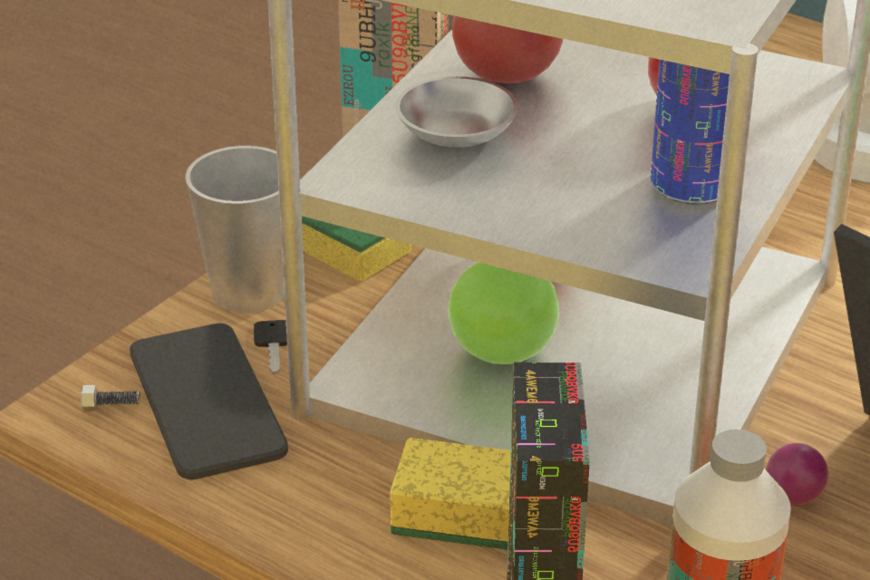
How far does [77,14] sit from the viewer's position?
10.283 ft

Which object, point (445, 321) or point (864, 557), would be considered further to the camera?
point (445, 321)

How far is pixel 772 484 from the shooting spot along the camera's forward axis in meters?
1.059

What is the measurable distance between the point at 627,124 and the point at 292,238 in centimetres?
23.9

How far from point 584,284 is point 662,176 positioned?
3.79 inches

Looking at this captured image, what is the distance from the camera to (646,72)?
1.315 meters

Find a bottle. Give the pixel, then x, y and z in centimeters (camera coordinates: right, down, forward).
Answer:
(729, 516), at (16.4, 12.6, 104.4)

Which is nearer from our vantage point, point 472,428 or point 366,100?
point 472,428

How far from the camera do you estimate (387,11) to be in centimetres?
138.0

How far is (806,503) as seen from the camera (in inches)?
47.29

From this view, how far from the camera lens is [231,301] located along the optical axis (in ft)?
4.531

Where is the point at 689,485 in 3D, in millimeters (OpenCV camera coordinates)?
(144, 111, 1068)

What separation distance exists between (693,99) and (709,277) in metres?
0.118

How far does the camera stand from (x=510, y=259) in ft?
3.735

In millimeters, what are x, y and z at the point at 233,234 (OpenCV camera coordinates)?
(-143, -40, 1337)

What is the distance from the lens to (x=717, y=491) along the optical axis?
3.438ft

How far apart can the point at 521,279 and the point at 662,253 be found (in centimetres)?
16.5

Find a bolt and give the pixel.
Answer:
(106, 398)
